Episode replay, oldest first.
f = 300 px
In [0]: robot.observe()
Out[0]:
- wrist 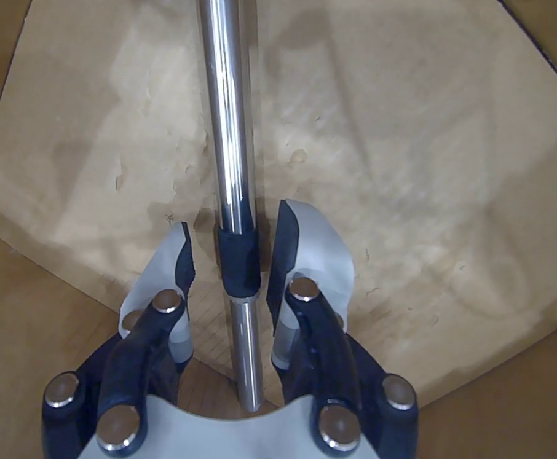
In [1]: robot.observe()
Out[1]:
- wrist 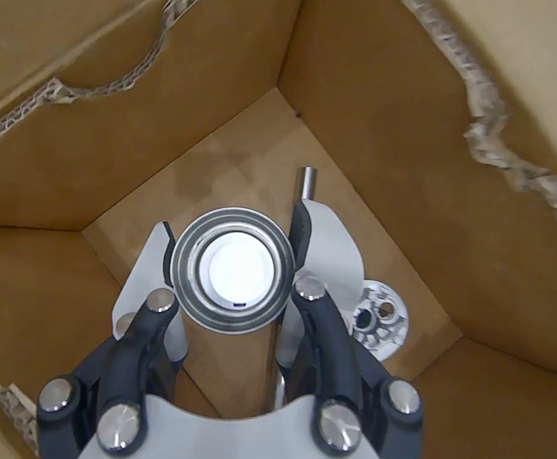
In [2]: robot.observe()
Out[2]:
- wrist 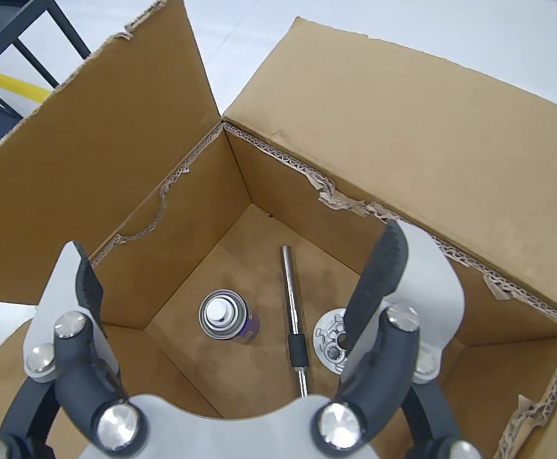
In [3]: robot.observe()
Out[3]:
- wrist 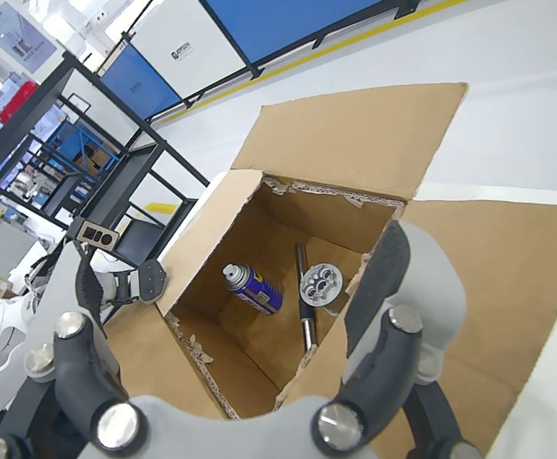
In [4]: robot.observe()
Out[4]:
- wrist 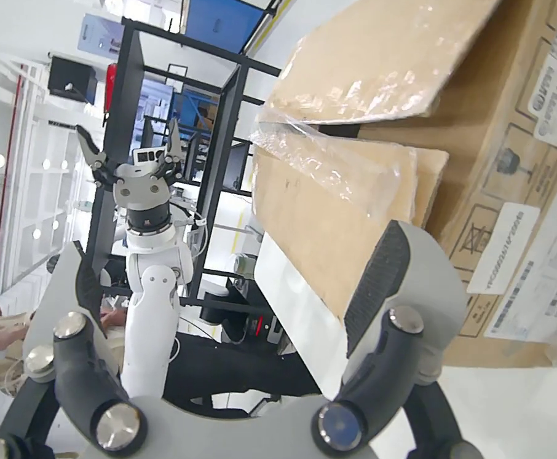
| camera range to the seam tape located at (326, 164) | 22.7 cm |
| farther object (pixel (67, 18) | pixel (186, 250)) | pixel (67, 18) |
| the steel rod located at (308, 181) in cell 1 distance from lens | 25.7 cm |
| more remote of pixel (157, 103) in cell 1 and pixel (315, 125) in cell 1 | pixel (315, 125) in cell 1 |
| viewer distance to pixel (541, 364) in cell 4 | 22.1 cm |
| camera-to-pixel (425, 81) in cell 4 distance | 14.1 cm |
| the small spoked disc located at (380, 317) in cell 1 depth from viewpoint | 22.6 cm |
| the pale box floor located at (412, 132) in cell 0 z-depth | 14.0 cm |
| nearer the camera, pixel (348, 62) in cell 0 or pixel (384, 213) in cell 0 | pixel (348, 62) in cell 0 |
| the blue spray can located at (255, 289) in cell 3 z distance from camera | 42.5 cm |
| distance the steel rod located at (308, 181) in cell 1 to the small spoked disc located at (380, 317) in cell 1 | 11.7 cm |
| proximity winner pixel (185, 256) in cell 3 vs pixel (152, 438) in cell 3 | pixel (152, 438) in cell 3 |
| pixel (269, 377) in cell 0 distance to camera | 22.2 cm |
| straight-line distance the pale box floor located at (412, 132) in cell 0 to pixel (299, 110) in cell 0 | 5.3 cm |
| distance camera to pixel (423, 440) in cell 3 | 8.2 cm |
